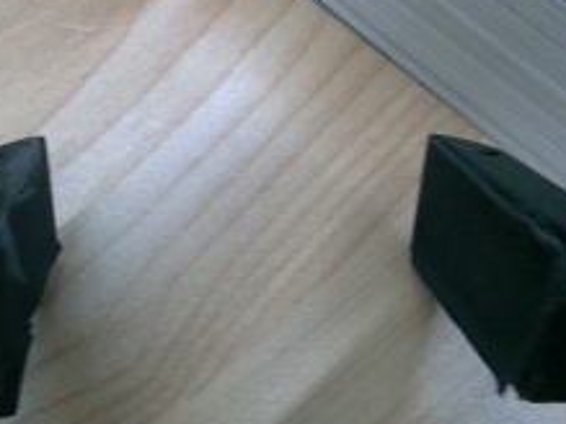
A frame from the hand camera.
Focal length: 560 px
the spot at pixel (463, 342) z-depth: 106 millimeters.
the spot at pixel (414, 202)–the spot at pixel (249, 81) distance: 43 millimeters.
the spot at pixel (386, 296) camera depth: 107 millimeters.
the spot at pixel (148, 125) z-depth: 116 millimeters.
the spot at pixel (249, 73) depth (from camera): 125 millimeters.
